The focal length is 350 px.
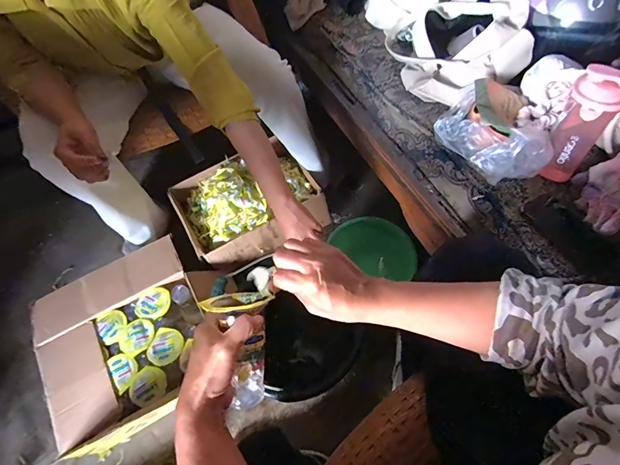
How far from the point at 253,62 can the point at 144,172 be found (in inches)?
16.99

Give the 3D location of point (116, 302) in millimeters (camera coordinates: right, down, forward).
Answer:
(-424, 157, 850)

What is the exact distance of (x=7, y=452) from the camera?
850 millimetres

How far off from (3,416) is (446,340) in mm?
1016

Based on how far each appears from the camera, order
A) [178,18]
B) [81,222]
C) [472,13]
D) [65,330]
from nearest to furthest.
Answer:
1. [178,18]
2. [472,13]
3. [65,330]
4. [81,222]

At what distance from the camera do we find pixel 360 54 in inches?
32.27

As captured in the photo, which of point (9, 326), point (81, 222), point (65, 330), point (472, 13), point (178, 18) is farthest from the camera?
point (81, 222)

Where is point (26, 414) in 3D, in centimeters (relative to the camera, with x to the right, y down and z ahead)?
(-63.4, 41.4, 88.8)

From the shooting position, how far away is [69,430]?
733mm

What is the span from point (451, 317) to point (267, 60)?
62.2 cm

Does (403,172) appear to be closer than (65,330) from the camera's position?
Yes

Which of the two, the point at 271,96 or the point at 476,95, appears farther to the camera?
the point at 271,96

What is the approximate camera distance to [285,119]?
0.83 meters

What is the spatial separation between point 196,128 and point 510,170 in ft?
2.26

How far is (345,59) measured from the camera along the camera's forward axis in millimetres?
824

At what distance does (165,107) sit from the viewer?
827mm

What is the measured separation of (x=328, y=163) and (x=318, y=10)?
400mm

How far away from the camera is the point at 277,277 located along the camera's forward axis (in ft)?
1.30

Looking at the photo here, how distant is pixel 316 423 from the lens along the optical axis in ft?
2.58

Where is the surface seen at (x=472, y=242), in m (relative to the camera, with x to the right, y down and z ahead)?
(0.304, 0.018, 0.628)

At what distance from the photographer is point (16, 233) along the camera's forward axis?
0.99 metres

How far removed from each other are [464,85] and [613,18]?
0.905 ft

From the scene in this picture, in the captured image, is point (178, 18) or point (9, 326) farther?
point (9, 326)
